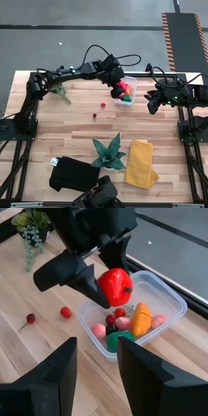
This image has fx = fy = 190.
In the pointing direction, the distance still to close between the jaws and the dark cherry at <30, 318> is 31.1 centimetres.
With the gripper as reference, the dark cherry at <30, 318> sits to the left.
